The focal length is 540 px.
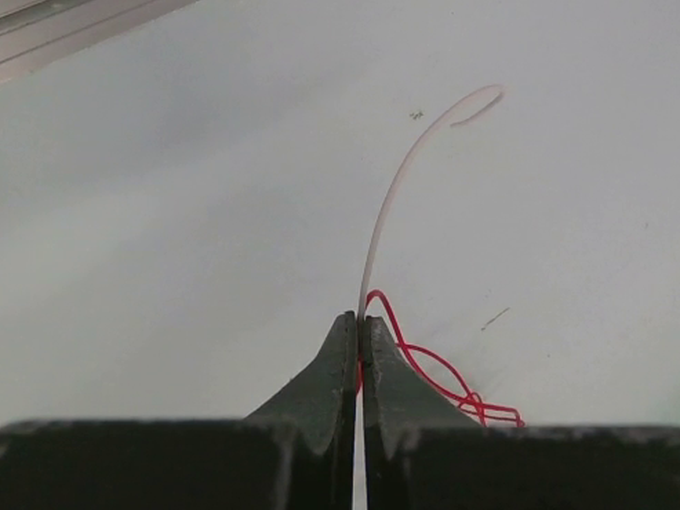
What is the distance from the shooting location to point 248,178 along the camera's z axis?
11.48 inches

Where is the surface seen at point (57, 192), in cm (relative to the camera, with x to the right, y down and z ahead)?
(-13.8, -3.1, 26.3)

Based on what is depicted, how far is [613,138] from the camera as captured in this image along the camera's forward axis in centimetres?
37.0

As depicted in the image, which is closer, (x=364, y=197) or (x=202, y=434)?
(x=202, y=434)

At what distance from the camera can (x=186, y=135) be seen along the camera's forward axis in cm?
28.1

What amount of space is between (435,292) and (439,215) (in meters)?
0.05

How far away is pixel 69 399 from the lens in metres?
0.27

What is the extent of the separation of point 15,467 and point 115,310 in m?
0.26

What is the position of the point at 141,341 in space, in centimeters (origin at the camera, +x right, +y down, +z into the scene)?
(-10.3, 4.5, 27.8)

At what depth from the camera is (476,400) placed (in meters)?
0.34

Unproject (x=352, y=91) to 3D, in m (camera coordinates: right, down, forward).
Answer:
(0.007, -0.095, 0.308)

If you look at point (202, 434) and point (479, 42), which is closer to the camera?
point (202, 434)

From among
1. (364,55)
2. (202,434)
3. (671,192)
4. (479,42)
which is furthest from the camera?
(671,192)

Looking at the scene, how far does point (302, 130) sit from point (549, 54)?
182 millimetres

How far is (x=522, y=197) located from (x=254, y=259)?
0.594 ft

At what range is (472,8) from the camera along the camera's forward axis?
13.03 inches

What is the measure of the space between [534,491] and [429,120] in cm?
31.4

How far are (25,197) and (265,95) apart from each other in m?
0.13

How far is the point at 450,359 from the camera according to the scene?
0.34 meters

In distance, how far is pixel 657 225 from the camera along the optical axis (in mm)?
387

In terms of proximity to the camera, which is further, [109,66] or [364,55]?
[364,55]

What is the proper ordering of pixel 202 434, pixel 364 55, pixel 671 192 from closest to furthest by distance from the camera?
pixel 202 434 → pixel 364 55 → pixel 671 192

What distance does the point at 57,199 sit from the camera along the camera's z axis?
26.3cm
